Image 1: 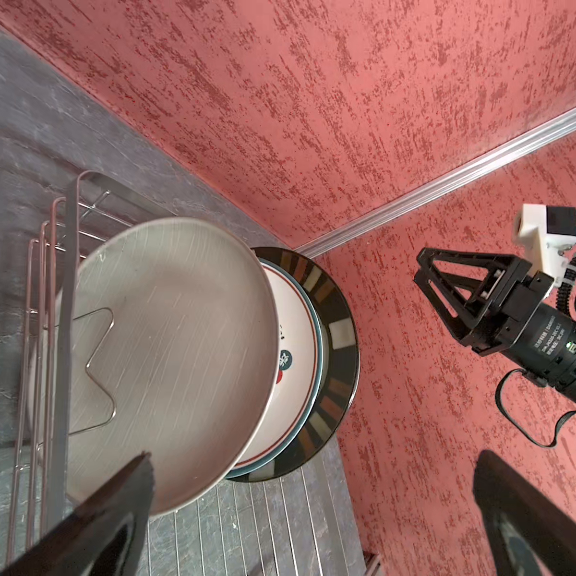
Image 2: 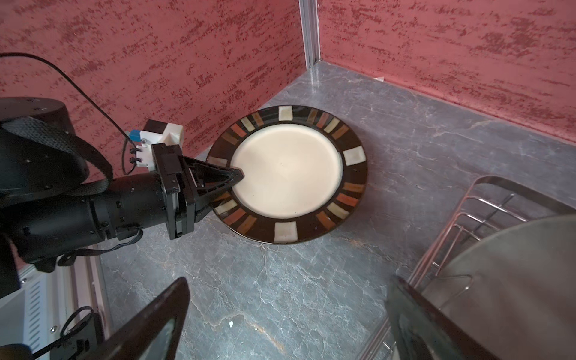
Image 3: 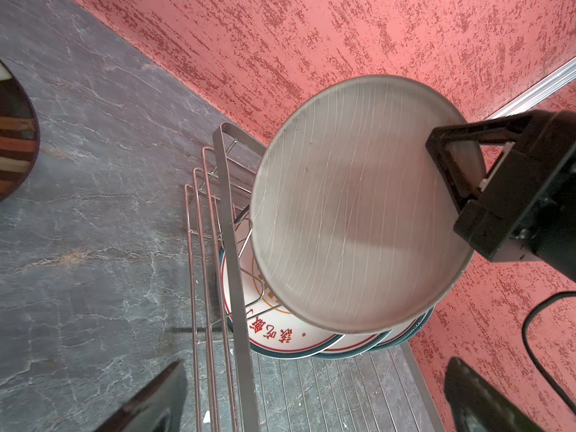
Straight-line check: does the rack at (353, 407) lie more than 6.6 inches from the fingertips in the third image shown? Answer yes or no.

Yes.

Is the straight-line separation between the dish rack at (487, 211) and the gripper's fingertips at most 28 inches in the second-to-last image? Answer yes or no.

Yes.

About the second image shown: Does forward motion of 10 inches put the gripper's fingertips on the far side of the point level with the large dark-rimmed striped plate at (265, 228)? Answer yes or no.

Yes.

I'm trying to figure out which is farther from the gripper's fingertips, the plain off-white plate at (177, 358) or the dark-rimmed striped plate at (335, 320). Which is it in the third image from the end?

The dark-rimmed striped plate.

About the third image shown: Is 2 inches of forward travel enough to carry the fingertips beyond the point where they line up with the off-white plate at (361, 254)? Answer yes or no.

No.

